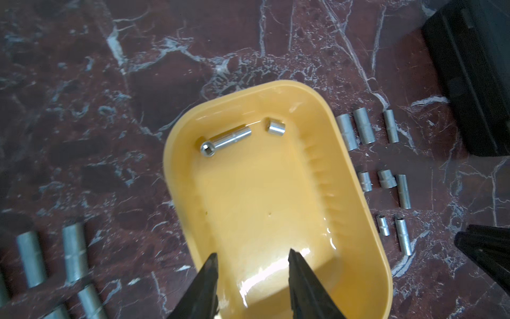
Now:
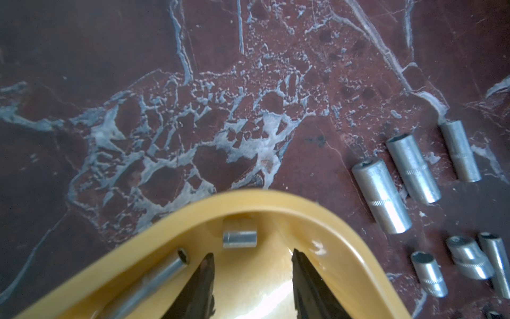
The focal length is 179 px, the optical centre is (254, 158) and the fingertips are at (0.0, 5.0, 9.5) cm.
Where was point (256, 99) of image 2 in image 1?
[292, 73]
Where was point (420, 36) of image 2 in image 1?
[379, 65]
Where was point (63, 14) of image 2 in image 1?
[213, 12]
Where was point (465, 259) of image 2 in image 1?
[384, 178]
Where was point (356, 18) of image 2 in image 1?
[347, 48]
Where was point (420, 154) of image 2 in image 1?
[368, 119]
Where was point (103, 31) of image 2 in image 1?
[228, 24]
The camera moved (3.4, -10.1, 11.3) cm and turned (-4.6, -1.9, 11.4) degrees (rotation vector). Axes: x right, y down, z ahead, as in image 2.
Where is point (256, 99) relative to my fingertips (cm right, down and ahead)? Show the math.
Match in image 1: (292, 73)
Lens distortion: small, but non-square pixels can throw off triangulation
Depth by eye: about 12.5 cm
Right of the camera: about 0.1 cm
Down from the camera: about -3.9 cm
From the fingertips = (right, down, depth) - fingertips = (0.1, -3.9, 12.5) - (0.0, 5.0, 9.5) = (0.1, -8.9, 3.0) cm
Is that point where the fingertips would close? no
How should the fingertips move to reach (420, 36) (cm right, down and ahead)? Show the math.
Match in image 1: (379, 65)
Lens distortion: small
With the camera's turn undone = (379, 65) rotated by (4.6, 1.9, -11.4) degrees = (371, 18)
Shift in x = 371 - 420 = -49 px
Pixels from centre = 371 - 254 = 117 px
Depth = (focal length * move right - pixels from centre * move ahead) / shift = (179 * 3.4 - 117 * 11.3) / (-49) = (608.6 - 1322.1) / (-49) = -713.5 / (-49) = 14.6 cm
Right of the camera: about 13.6 cm
Down from the camera: about -9.4 cm
From the fingertips = (right, down, depth) - fingertips = (13.6, -9.4, 14.6) - (0.0, 5.0, 9.5) = (13.6, -14.4, 5.1) cm
Is that point where the fingertips would close? no
